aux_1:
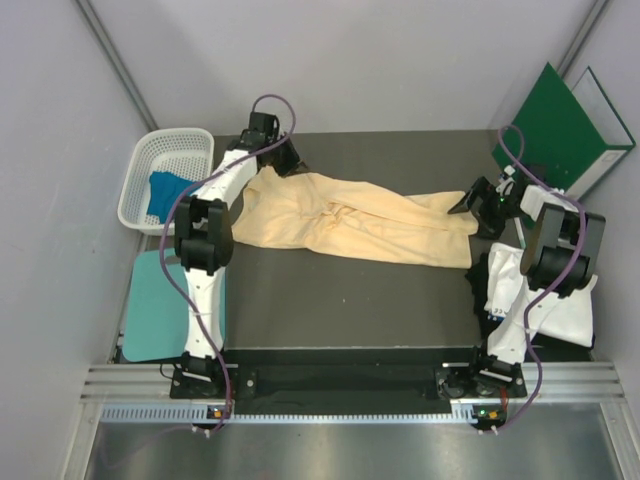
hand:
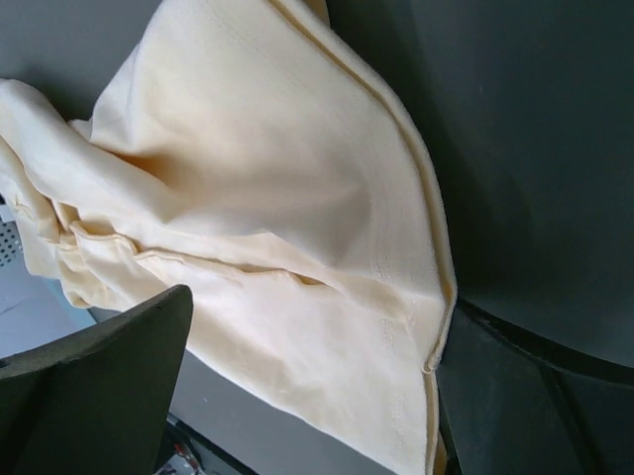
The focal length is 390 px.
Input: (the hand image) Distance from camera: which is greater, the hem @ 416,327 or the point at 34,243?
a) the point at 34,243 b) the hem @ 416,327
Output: a
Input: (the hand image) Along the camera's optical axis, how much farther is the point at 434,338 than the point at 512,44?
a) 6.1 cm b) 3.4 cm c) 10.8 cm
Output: b
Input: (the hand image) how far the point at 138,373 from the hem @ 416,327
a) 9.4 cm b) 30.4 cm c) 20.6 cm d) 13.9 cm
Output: a
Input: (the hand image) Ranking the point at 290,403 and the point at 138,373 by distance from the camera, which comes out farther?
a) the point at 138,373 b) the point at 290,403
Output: b
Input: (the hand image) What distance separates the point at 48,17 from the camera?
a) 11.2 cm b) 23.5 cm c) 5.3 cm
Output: b
